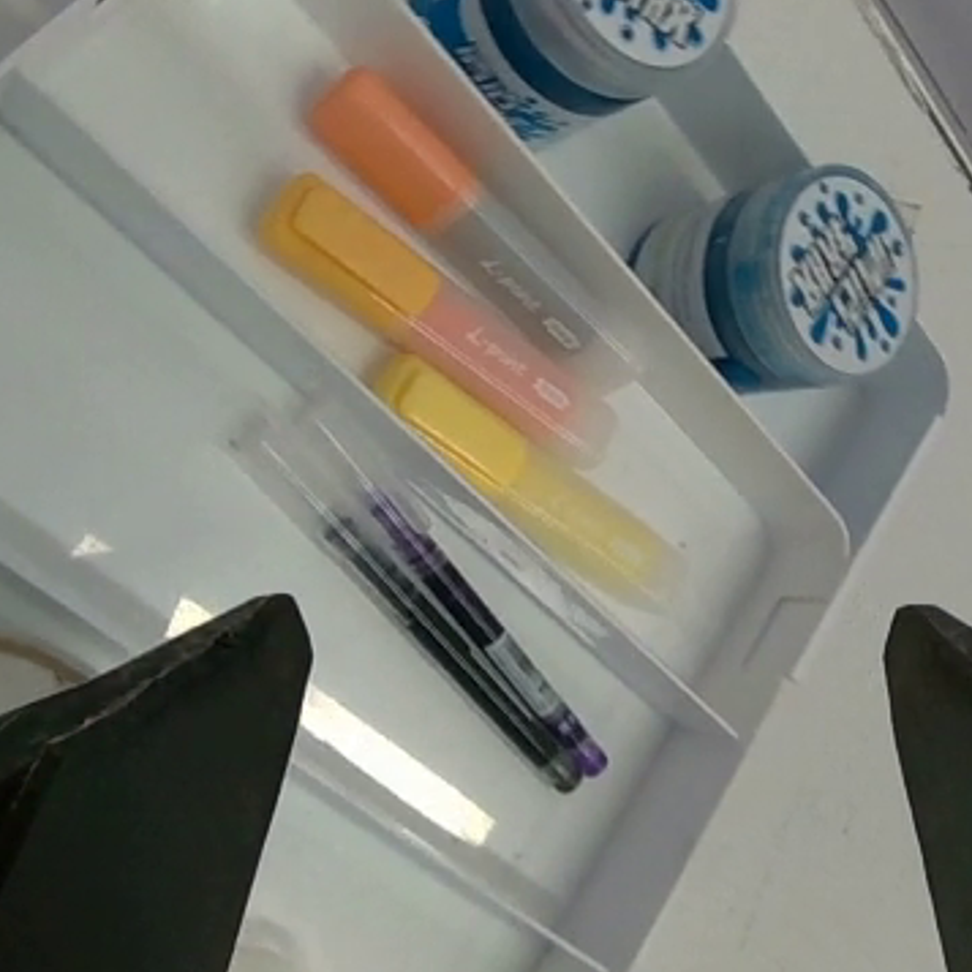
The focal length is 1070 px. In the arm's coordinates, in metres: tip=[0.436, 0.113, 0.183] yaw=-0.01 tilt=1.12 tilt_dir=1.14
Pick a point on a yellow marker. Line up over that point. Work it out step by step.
Yellow marker: at (545, 496)
Where the gripper would land: (220, 608)
Gap right in the image ≈ 0.087 m
Gap up in the image ≈ 0.032 m
Image right, in the arm's axes = (cos(yaw), sin(yaw)) = (cos(-0.01), sin(-0.01)) = (1.000, -0.010)
Image up, in the arm's axes = (-sin(yaw), cos(yaw)) = (0.010, 1.000)
Move = gap right * image right + gap up * image up = 0.087 * (1.000, -0.010) + 0.032 * (0.010, 1.000) = (0.087, 0.031) m
Target = tip + move = (0.436, 0.113) + (0.087, 0.031) = (0.523, 0.144) m
Length of the move = sqrt(0.087^2 + 0.031^2) = 0.092 m
Already lined up (within 0.02 m)? 0.092 >= 0.02, so no
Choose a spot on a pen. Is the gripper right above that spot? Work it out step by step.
Pen: at (417, 551)
Where the gripper would land: (220, 608)
Gap right in the image ≈ 0.052 m
Gap up in the image ≈ 0.016 m
Image right, in the arm's axes = (cos(yaw), sin(yaw)) = (cos(-0.01), sin(-0.01)) = (1.000, -0.010)
Image up, in the arm's axes = (-sin(yaw), cos(yaw)) = (0.010, 1.000)
Move = gap right * image right + gap up * image up = 0.052 * (1.000, -0.010) + 0.016 * (0.010, 1.000) = (0.052, 0.015) m
Target = tip + move = (0.436, 0.113) + (0.052, 0.015) = (0.488, 0.128) m
Length of the move = sqrt(0.052^2 + 0.015^2) = 0.054 m
Lined up (within 0.02 m)? 0.054 >= 0.02, so no
